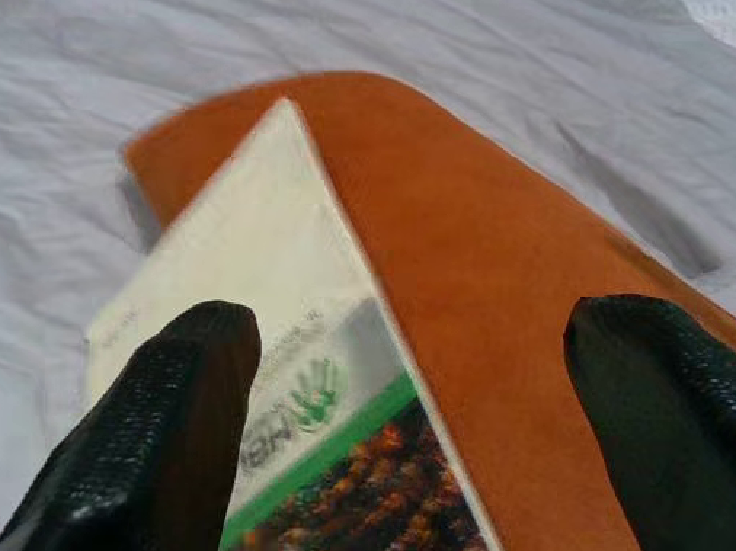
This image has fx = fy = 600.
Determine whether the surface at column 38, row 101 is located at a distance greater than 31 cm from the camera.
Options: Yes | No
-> Yes
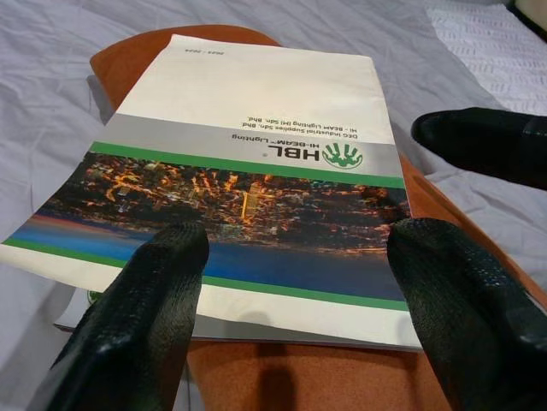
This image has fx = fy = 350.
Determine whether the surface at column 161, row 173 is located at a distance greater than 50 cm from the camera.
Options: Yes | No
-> No
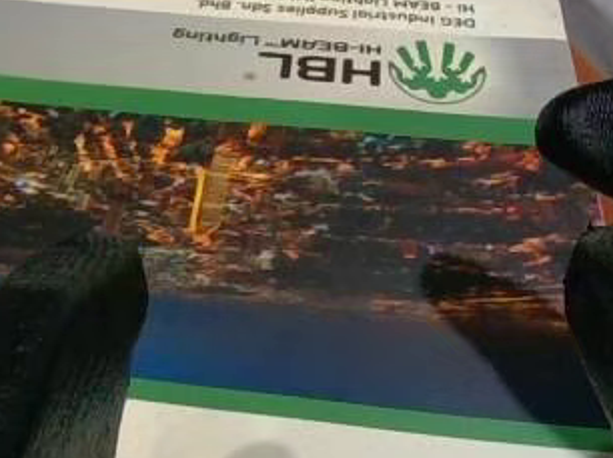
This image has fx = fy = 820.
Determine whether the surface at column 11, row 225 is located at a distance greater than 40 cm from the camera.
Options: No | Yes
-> No
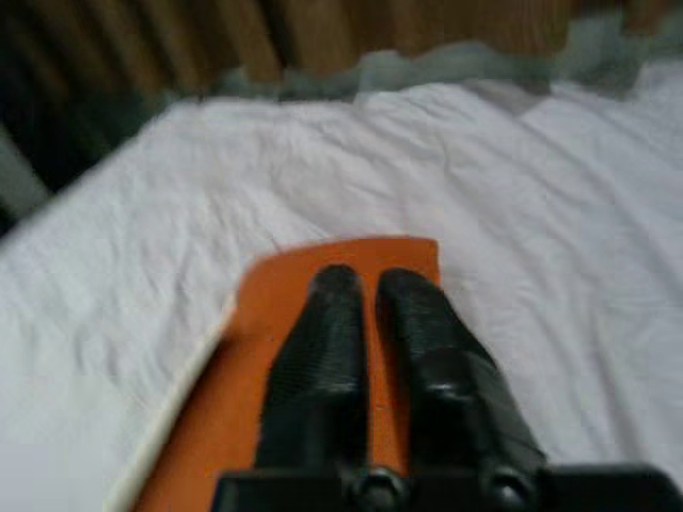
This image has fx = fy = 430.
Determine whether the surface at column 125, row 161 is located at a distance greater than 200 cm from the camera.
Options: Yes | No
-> No
